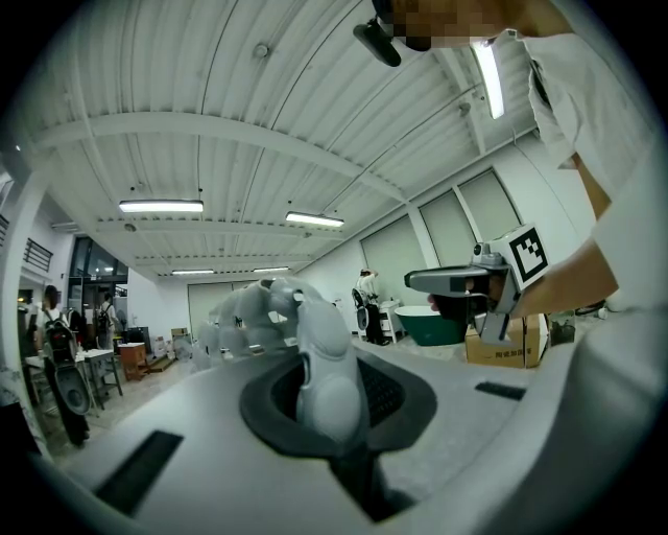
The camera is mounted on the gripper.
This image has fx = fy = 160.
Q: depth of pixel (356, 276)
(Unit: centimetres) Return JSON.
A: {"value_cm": 439.9}
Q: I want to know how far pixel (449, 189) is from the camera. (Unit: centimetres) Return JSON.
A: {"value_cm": 248.2}
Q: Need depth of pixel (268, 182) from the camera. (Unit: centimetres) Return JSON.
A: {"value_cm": 203.4}
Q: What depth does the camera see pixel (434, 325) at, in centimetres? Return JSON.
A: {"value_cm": 215.8}
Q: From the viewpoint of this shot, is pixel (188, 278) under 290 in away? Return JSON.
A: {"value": true}
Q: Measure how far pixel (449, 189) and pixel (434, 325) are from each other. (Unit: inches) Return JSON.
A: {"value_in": 100.0}
